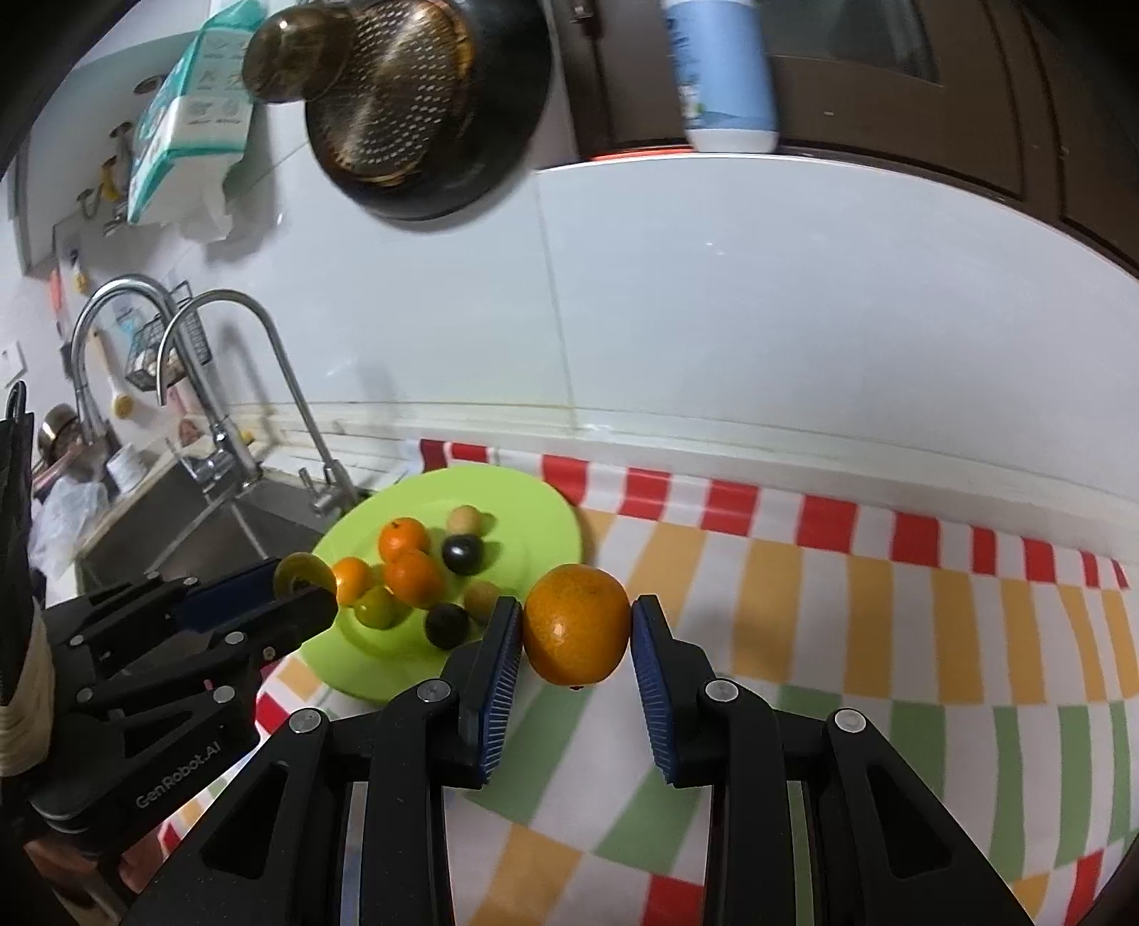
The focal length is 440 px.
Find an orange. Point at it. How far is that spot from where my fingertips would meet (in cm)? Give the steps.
Where the fingertips would meet: at (580, 611), depth ≈ 12.9 cm
Orange: at (576, 624), depth ≈ 10.8 cm
Ahead = object depth - fingertip depth = 10.8 - 12.9 = -2.1 cm
Right of the fingertips ≈ -0.1 cm
Down from the fingertips ≈ -0.3 cm
Distance = sqrt(ahead^2 + right^2 + down^2) = sqrt((-2.1)^2 + (-0.1)^2 + (-0.3)^2) = 2.1 cm
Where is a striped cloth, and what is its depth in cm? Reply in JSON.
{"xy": [854, 570], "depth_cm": 24.9}
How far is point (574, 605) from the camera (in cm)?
11.0
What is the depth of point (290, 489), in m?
0.470
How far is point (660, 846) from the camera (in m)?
0.146
